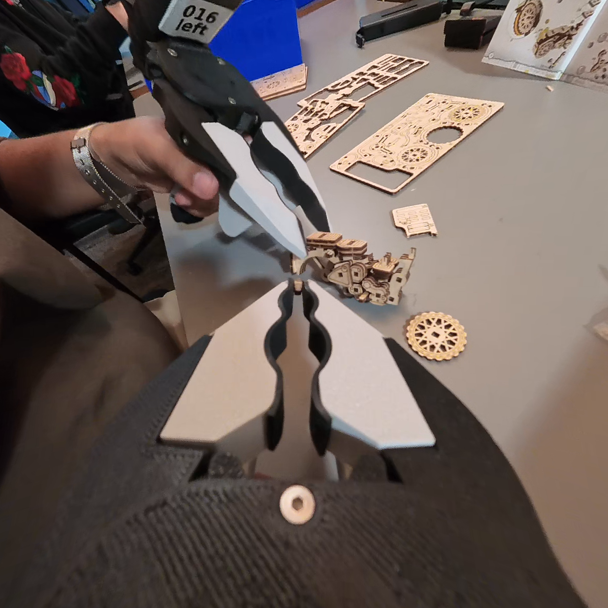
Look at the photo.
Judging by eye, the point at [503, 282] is 190 mm from the camera.
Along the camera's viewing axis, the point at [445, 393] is 76 mm out.
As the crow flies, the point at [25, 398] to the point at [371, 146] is 361 mm.
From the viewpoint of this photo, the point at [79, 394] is 186 mm away.
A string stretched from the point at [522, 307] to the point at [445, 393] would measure 143 mm.
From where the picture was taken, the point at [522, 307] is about 178 mm away.
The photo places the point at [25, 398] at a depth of 164 mm.
